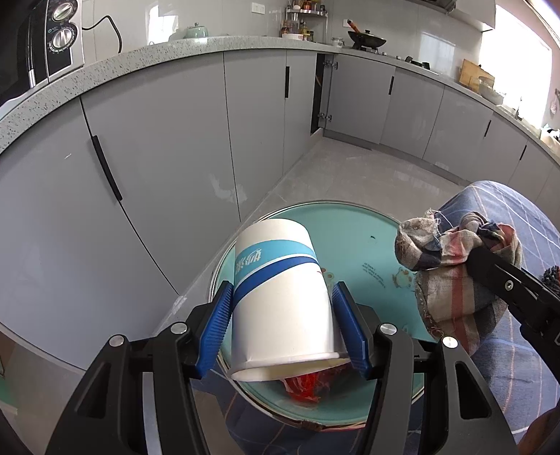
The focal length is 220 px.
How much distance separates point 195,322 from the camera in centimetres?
8.0

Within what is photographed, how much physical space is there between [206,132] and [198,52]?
0.228 metres

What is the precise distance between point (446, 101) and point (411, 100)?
0.906 ft

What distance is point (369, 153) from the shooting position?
5.192 feet

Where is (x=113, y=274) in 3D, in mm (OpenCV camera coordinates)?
(-385, 106, 401)

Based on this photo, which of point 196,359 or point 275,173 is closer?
point 196,359

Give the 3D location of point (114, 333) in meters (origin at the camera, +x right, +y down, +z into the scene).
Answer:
(-0.448, 0.283, 0.428)

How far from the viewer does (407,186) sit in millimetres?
1333

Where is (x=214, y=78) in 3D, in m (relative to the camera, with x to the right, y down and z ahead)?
(-0.170, -0.387, 0.466)

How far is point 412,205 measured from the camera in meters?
1.207

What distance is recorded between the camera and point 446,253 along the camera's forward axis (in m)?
0.099

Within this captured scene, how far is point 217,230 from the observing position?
78.7 cm

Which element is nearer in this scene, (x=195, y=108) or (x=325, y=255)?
(x=325, y=255)

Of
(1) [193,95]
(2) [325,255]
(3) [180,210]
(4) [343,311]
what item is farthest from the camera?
(3) [180,210]

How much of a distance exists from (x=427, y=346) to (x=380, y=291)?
0.220m

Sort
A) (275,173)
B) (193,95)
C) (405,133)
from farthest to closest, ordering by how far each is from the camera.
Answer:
(405,133) → (275,173) → (193,95)

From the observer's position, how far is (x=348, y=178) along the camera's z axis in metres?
1.338

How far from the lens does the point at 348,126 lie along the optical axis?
1.576m

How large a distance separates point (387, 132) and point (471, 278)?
1723mm

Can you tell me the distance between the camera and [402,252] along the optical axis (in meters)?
0.113

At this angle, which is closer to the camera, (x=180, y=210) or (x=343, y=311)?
(x=343, y=311)

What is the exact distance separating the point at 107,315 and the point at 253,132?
0.741m

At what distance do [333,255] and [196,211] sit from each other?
1.567 ft
